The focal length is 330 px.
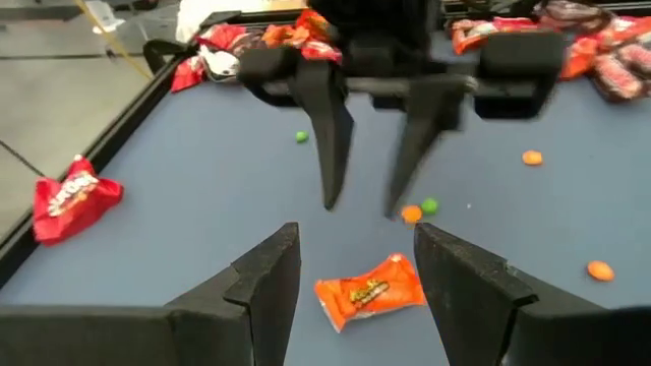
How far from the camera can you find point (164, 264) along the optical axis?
0.902 ft

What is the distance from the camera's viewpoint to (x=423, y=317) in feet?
0.731

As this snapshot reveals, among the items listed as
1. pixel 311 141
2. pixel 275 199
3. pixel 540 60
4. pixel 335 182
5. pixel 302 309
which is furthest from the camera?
pixel 311 141

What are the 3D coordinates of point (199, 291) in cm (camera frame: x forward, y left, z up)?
(6.4, 2.5, -2.0)

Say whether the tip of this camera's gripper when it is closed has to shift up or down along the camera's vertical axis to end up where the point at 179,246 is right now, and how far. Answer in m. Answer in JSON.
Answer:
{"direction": "down", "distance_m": 0.034}

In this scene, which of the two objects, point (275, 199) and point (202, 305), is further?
point (275, 199)

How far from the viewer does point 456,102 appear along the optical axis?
177 millimetres

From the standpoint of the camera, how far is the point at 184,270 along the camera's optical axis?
0.268 metres

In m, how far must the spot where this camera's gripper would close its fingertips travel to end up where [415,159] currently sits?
0.084

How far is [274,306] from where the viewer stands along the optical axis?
0.074 m

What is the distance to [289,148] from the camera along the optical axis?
0.358 m

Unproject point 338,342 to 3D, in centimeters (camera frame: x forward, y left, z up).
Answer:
(21.8, -0.7, -10.4)

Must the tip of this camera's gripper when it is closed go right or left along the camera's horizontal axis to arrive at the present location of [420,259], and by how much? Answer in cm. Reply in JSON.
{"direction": "right", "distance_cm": 1.8}

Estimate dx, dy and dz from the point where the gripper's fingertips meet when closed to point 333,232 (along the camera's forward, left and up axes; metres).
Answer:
(0.169, 0.006, -0.020)

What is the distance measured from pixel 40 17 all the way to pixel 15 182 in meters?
3.034

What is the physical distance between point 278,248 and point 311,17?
1.648ft

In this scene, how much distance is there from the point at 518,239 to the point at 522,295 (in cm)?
22.5

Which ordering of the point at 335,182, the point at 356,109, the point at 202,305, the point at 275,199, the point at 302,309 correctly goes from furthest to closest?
the point at 356,109 → the point at 275,199 → the point at 302,309 → the point at 335,182 → the point at 202,305

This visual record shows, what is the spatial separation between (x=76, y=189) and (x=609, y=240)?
0.450m

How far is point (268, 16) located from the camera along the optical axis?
576 mm

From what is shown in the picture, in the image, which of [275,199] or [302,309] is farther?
[275,199]

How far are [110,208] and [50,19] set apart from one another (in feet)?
15.278

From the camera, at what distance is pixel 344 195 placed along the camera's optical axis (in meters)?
0.304

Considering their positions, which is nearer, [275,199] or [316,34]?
[275,199]

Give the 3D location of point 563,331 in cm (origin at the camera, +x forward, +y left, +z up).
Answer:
(4.7, -3.4, -2.1)

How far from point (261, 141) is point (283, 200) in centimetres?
9.5

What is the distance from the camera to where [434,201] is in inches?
11.12
